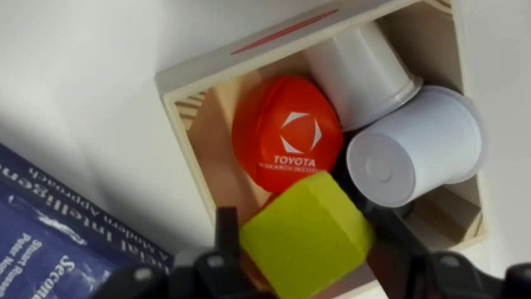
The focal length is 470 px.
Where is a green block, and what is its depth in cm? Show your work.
Location: (308, 238)
Edges: (262, 272), (353, 205)
Apparent span = √((353 − 262)² + (272 − 205)²) = 113 px
Real span ≈ 3.9 cm
Distance = focal length × real span / apparent span = 470 × 3.9 / 113 = 16.2 cm
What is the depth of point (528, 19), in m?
0.274
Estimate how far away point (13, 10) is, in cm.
22.7
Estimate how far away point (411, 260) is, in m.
0.131
